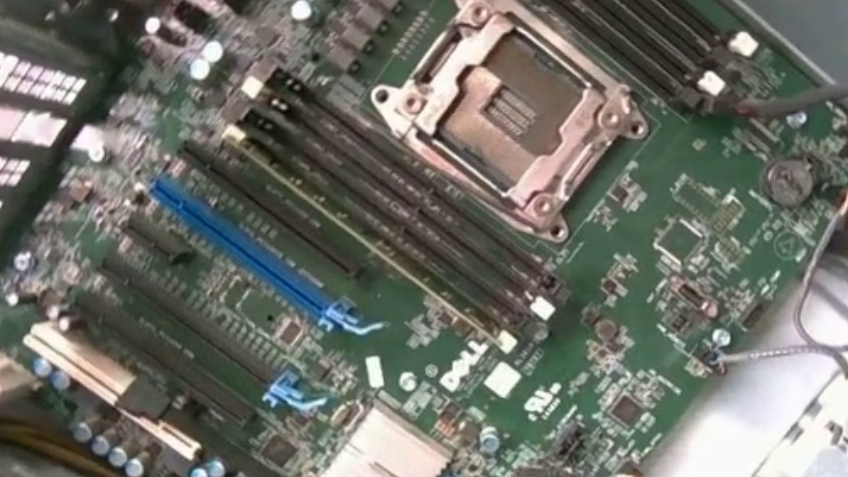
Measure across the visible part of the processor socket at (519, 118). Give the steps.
Actual span ~ 8.4 cm
Endpoints: (429, 49), (588, 172)
Span in pixels = sqrt((588 - 429)**2 + (172 - 49)**2) = 201 px
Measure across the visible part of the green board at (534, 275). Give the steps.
Actual span ~ 25.2 cm
Endpoints: (225, 69), (706, 390)
Span in pixels = sqrt((706 - 225)**2 + (390 - 69)**2) = 578 px
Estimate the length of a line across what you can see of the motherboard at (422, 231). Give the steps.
Actual span ~ 28.3 cm
Endpoints: (147, 31), (680, 420)
Span in pixels = sqrt((680 - 147)**2 + (420 - 31)**2) = 660 px
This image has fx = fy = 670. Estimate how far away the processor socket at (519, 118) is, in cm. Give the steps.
Distance from the camera = focal length * actual span / span in pixels = 670 * 8.4 / 201 = 28.0 cm
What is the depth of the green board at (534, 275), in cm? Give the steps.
Distance from the camera = focal length * actual span / span in pixels = 670 * 25.2 / 578 = 29.2 cm
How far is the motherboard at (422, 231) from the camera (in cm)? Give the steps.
Distance from the camera = focal length * actual span / span in pixels = 670 * 28.3 / 660 = 28.7 cm
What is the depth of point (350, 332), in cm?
29.4
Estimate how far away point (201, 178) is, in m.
0.29
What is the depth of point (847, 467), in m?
0.22
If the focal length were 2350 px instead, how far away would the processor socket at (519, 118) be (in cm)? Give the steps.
Distance from the camera = focal length * actual span / span in pixels = 2350 * 8.4 / 201 = 98.2 cm
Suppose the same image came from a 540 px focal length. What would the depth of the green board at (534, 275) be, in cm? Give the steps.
Distance from the camera = focal length * actual span / span in pixels = 540 * 25.2 / 578 = 23.5 cm
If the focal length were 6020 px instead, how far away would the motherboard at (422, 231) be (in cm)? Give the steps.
Distance from the camera = focal length * actual span / span in pixels = 6020 * 28.3 / 660 = 258.1 cm
